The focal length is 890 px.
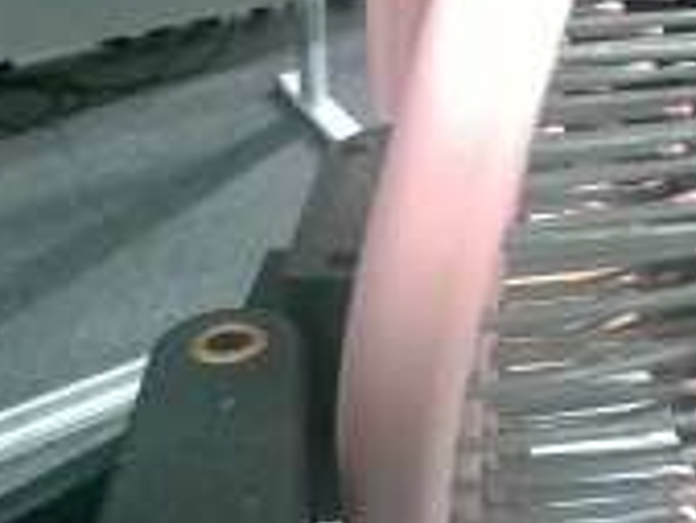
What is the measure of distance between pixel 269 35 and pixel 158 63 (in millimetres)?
279

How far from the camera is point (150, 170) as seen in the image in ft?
5.634

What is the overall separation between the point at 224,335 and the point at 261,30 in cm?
218.5

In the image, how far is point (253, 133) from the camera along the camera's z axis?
71.34 inches

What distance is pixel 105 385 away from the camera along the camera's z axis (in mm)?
1309

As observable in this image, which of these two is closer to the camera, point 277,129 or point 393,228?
point 393,228

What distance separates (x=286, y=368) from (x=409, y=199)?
0.77 inches

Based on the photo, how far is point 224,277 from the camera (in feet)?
4.841

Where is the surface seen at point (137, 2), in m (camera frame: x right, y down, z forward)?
(-0.367, -0.458, 1.578)

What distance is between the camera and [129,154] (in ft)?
5.775

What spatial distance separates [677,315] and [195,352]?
0.042m

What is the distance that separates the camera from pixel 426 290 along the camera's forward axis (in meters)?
0.061

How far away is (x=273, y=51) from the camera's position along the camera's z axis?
208.6 cm

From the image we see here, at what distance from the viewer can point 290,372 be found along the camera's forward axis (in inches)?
2.86

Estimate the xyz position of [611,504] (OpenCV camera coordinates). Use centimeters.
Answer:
(2.5, 2.3, 8.4)

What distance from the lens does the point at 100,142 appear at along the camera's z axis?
179.7 cm

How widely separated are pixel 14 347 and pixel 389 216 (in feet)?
4.613

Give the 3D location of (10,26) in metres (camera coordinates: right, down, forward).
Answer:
(-0.557, -0.392, 1.512)

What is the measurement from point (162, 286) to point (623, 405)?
1418 millimetres
